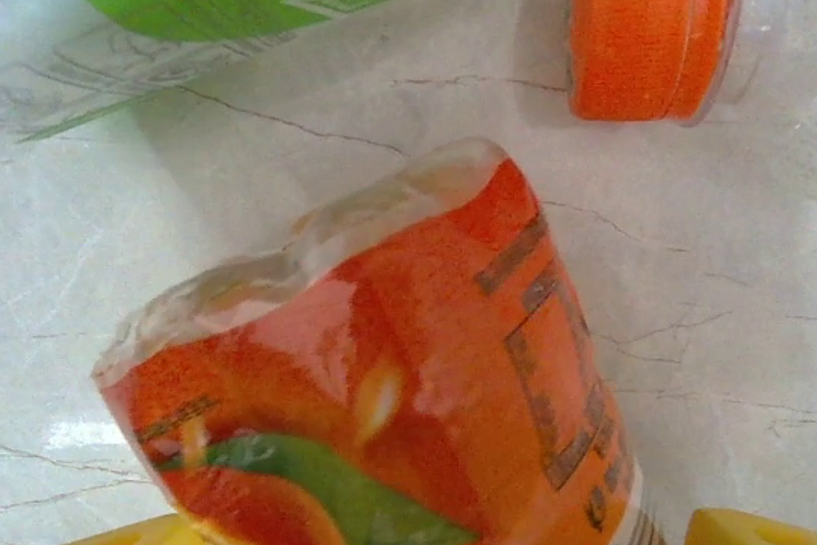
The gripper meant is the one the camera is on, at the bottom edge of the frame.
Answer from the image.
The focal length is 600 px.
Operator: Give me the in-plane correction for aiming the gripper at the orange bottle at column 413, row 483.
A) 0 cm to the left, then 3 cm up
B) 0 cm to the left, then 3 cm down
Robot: A
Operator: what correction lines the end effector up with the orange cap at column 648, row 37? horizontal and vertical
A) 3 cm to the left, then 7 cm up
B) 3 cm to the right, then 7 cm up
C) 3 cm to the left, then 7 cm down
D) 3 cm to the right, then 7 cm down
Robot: B
